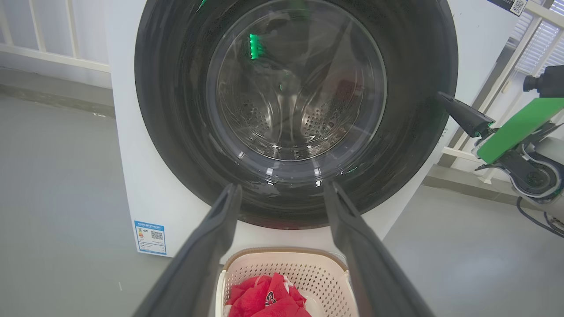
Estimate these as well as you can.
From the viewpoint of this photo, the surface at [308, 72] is 353 mm away.
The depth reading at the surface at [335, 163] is 417 mm.
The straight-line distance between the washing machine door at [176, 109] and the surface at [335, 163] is 293 mm.
